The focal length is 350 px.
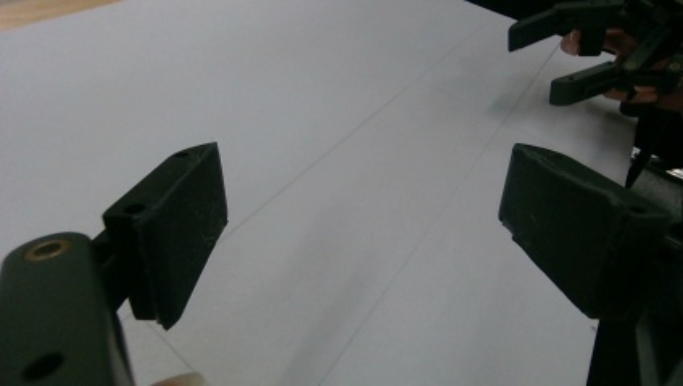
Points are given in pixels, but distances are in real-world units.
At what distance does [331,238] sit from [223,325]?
3.04 inches

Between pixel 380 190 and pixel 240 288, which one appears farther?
pixel 380 190

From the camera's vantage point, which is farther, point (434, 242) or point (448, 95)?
point (448, 95)

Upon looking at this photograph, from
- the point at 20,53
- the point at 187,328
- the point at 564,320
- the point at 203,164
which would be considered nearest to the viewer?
the point at 203,164

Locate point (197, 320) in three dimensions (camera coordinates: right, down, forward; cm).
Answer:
(-7.1, 6.3, 17.2)

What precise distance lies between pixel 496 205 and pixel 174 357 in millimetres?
223

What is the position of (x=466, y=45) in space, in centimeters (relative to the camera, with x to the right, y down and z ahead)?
(15.2, -18.0, 42.5)

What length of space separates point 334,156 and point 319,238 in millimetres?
74

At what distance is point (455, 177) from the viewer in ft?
0.878

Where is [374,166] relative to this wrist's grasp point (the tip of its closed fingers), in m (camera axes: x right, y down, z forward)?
(0.020, -0.015, 0.154)

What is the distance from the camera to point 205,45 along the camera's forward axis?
0.336m

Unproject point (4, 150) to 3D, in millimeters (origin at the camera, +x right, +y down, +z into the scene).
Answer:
(-218, -28, 224)

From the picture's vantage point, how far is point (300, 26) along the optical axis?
15.34 inches

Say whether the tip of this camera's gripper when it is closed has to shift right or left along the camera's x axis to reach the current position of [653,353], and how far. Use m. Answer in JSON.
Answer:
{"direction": "right", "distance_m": 0.044}

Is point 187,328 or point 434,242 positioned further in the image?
point 434,242

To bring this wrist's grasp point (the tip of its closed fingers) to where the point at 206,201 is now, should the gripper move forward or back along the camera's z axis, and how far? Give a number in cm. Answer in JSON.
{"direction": "back", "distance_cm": 1.8}

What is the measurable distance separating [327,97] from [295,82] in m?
0.034

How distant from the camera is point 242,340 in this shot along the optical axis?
17.0 centimetres

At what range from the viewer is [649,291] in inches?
2.61

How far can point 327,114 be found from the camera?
0.294 m

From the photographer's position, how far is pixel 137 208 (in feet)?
0.230

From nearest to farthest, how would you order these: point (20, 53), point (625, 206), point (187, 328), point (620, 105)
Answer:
1. point (625, 206)
2. point (187, 328)
3. point (20, 53)
4. point (620, 105)

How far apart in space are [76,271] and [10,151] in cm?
23.9

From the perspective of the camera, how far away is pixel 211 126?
0.869 feet

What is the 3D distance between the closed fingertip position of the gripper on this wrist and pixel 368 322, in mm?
106

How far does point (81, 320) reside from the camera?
5.1 cm

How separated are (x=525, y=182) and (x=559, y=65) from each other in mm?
429
